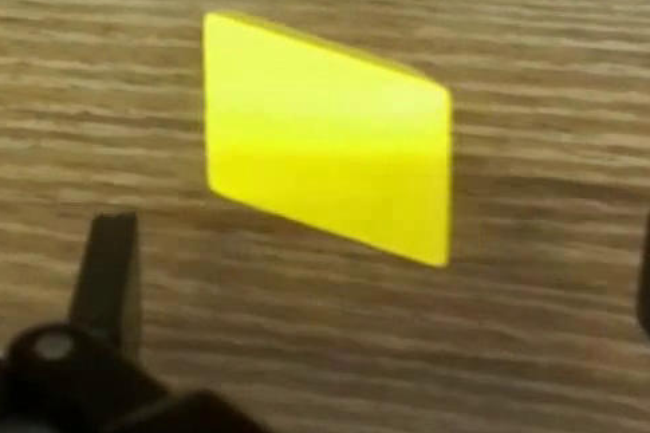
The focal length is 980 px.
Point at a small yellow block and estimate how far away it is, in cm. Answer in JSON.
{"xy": [325, 115], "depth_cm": 20.0}
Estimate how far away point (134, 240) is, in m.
0.148
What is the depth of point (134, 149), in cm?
20.6
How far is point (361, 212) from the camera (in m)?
0.203
